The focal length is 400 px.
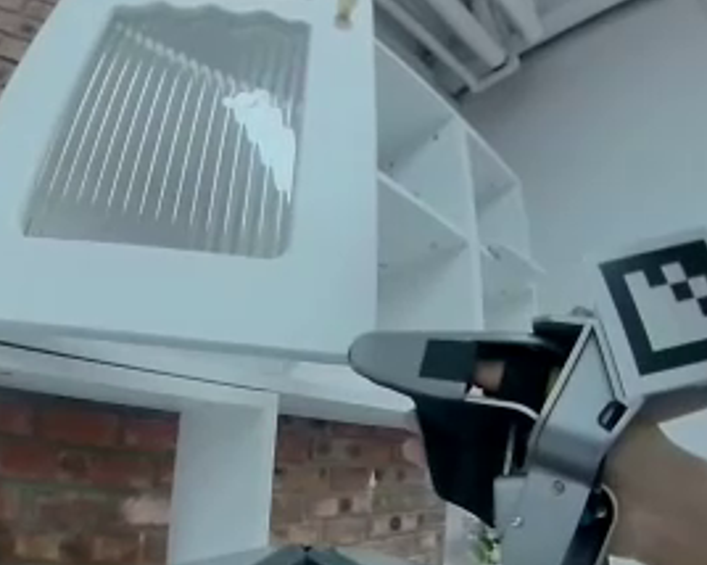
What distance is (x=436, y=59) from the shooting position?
1.601 metres

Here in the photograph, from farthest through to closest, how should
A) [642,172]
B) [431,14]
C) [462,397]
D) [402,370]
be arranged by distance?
1. [431,14]
2. [642,172]
3. [402,370]
4. [462,397]

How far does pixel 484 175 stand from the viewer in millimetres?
1005

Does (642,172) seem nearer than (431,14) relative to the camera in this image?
Yes

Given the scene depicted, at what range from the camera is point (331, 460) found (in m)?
0.745

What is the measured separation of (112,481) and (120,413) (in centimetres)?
10.2

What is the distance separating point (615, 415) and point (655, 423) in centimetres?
3.9

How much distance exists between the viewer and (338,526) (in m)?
0.712

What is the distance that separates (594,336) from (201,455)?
416 millimetres

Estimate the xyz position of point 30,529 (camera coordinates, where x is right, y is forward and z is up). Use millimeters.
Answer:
(-424, 355, -315)

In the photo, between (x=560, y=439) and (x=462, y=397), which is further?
(x=462, y=397)

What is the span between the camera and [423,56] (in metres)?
1.595

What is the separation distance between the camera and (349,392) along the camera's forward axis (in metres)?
0.430

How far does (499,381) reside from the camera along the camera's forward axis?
0.180 metres

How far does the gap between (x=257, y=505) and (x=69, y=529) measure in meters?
0.338

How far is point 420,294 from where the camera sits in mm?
772

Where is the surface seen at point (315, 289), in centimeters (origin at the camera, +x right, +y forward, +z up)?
(-2.3, 24.1, -0.4)
